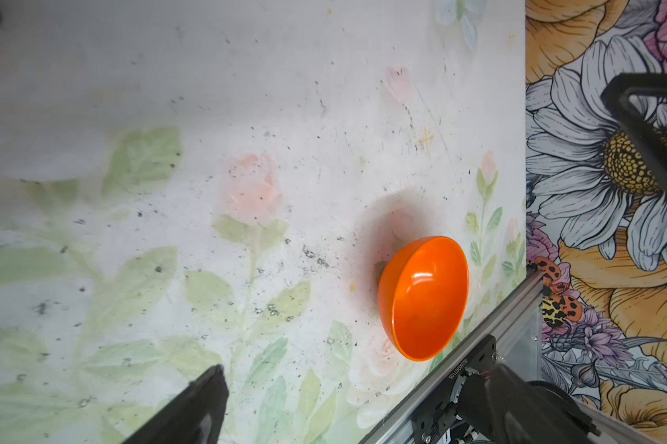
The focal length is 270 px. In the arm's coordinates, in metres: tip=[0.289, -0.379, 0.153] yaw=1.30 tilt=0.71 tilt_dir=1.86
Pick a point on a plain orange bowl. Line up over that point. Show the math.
Plain orange bowl: at (425, 275)
Where the gripper would land: (247, 283)
Gap right in the picture ≈ 0.170 m
Gap up in the picture ≈ -0.016 m (as if seen from straight overhead; perspective puts the point's pixel above the landing spot)
Picture right, in the arm's axes = (cos(yaw), sin(yaw)) = (cos(1.30), sin(1.30)) = (0.267, 0.964)
Picture up, in the arm's axes = (-sin(yaw), cos(yaw)) = (-0.964, 0.267)
Move = gap right × picture right + gap up × picture up = 0.170 × (0.267, 0.964) + (-0.016) × (-0.964, 0.267) = (0.061, 0.160) m
New position = tip + move = (0.289, -0.379) + (0.061, 0.160) = (0.350, -0.219) m
Length of the move = √(0.061² + 0.160²) = 0.171 m
Lined up before moving (within 0.02 m)? 0.171 ≥ 0.02, so no
